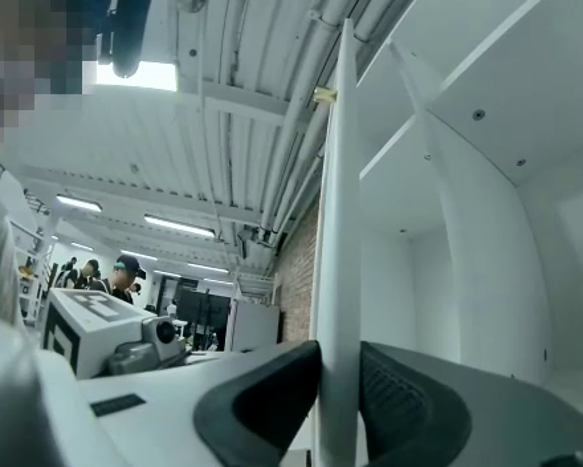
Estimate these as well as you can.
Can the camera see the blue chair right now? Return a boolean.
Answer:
false
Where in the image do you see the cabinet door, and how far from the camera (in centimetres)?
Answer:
(x=338, y=244), 10.4 centimeters
